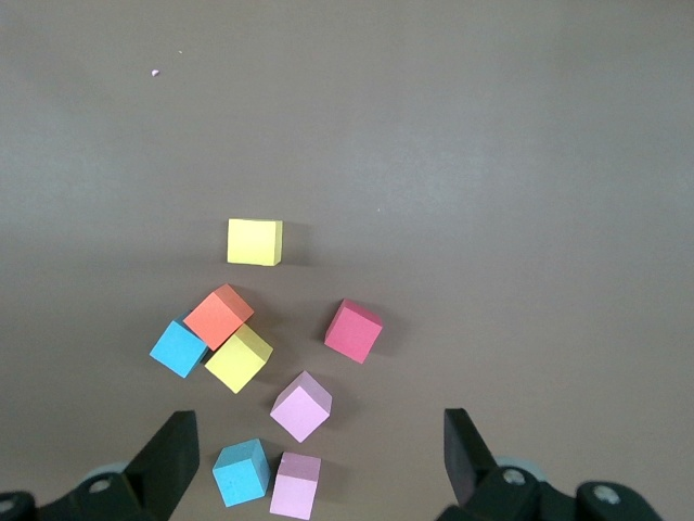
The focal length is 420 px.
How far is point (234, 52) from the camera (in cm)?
57.9
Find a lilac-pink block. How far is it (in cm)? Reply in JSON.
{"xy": [301, 406], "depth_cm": 57.4}
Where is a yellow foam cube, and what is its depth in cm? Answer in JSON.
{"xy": [254, 243], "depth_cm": 55.3}
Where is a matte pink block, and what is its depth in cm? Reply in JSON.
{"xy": [355, 328], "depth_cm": 56.4}
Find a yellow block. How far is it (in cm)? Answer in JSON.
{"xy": [244, 353], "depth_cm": 57.3}
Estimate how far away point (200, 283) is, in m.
0.62
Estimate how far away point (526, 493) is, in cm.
9.7
